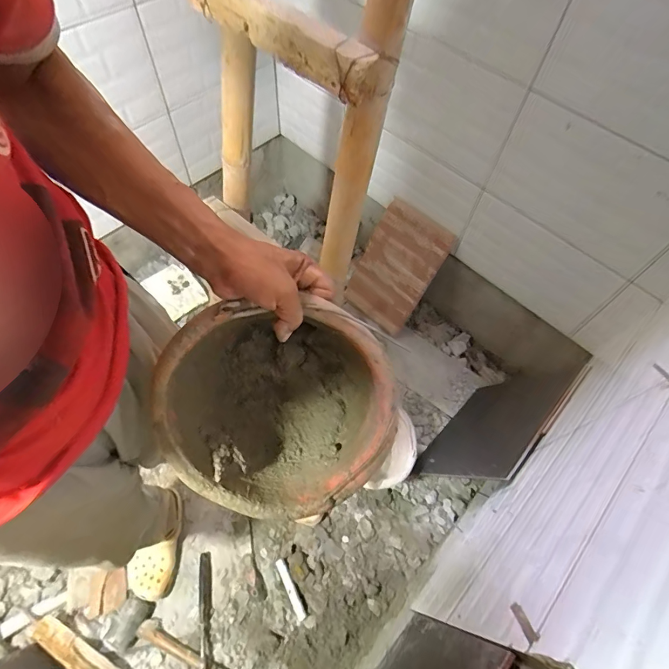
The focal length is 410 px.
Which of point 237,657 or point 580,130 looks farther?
point 237,657

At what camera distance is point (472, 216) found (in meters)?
1.131

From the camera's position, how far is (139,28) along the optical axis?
1004 mm

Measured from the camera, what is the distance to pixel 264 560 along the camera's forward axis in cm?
109.7

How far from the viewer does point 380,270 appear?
1429 millimetres

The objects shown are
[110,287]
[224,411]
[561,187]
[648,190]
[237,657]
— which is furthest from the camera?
[237,657]

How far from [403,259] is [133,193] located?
1.095 m

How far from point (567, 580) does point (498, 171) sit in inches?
35.15

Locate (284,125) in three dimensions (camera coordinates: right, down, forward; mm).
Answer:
(-184, -767, 1509)

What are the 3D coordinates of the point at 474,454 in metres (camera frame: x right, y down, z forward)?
(0.379, 0.324, 1.111)

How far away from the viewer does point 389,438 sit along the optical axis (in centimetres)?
44.5

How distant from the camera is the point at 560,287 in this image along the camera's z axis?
108.5cm

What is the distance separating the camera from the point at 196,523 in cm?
114.3

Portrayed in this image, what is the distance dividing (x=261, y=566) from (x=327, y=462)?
2.556 ft

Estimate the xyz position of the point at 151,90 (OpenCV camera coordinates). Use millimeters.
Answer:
(-498, -662, 1115)

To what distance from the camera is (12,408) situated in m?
0.299

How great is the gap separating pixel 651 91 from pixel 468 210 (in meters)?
0.443

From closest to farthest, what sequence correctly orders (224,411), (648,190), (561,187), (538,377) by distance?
(224,411) < (648,190) < (561,187) < (538,377)

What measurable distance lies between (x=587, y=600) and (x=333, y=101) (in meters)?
1.304

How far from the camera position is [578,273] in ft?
3.341

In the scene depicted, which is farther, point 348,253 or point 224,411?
point 348,253

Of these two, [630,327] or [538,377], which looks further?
[538,377]

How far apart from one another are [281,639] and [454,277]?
1.133 metres
